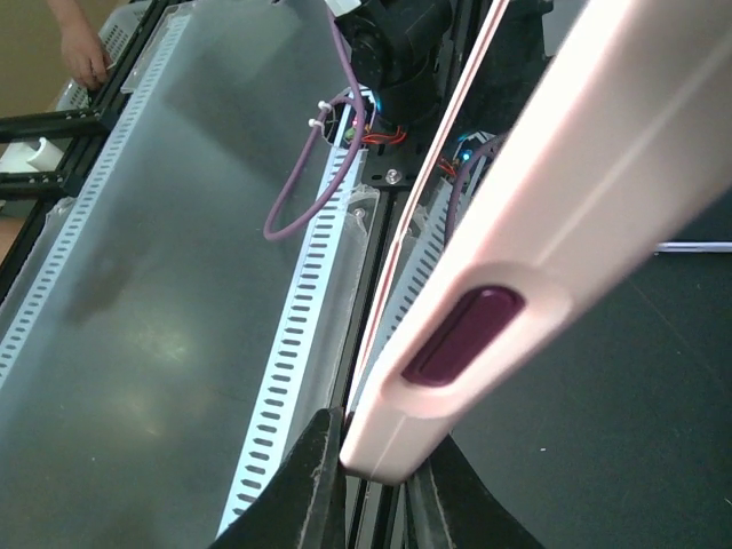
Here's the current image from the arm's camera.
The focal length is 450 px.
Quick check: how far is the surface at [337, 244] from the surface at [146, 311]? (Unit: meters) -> About 0.227 m.
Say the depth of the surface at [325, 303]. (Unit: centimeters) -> 41.5 cm or so.
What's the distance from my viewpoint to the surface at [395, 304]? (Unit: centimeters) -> 39.1 cm from the camera.
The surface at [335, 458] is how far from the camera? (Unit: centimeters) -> 7.0 cm.
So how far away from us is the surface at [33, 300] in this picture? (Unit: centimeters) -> 55.6 cm.
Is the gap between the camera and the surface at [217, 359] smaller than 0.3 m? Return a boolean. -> False
